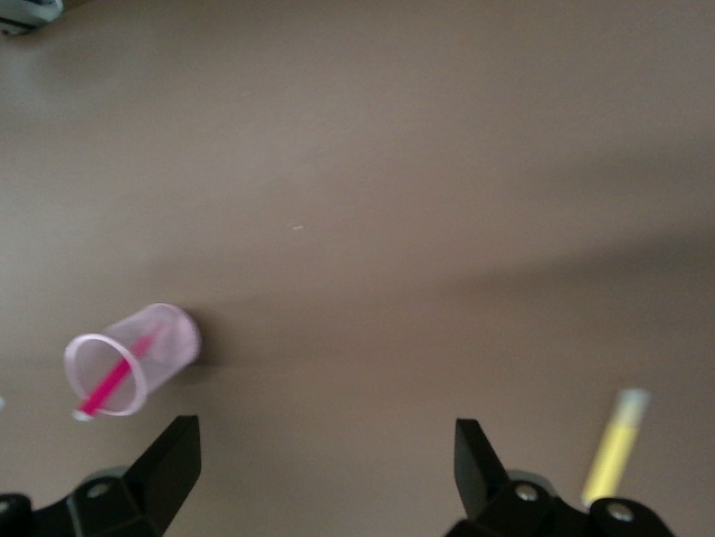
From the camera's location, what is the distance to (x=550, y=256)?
1.252ft

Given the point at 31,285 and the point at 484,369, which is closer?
the point at 484,369

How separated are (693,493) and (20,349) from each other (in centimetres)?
80.6

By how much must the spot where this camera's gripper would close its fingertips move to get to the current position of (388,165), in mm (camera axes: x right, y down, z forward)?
(36, -156, 232)

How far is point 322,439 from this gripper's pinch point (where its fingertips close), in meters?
0.362

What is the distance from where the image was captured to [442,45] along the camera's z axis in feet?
1.174

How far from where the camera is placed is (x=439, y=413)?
45.1 centimetres

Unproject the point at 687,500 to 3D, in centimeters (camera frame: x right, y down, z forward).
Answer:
(31.2, 21.9, 40.9)

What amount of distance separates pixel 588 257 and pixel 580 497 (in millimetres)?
251

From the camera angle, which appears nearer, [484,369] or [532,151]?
[532,151]

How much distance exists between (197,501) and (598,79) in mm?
661

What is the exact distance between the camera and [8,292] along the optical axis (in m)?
0.561

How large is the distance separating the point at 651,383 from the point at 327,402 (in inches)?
12.52

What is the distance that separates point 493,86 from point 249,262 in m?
0.288

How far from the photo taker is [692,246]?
35.1cm

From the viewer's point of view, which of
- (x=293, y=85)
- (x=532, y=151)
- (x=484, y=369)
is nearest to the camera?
(x=532, y=151)

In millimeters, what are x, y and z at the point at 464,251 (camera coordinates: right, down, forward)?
(96, -18, 399)

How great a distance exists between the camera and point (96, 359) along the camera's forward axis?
441 millimetres

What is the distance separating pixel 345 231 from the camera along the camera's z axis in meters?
0.423

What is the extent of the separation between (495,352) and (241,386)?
290 mm

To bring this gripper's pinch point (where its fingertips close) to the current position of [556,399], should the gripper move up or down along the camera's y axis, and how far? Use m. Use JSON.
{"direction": "down", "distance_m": 0.065}

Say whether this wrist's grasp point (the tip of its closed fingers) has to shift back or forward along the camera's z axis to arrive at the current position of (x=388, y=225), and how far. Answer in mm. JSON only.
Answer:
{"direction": "forward", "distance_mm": 247}

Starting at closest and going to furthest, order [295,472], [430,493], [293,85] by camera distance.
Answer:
[293,85], [430,493], [295,472]

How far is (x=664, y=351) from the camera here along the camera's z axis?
37.9cm

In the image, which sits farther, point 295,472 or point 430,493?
point 295,472

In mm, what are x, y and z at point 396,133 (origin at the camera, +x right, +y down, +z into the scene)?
(32, -122, 386)

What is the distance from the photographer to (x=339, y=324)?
0.452 metres
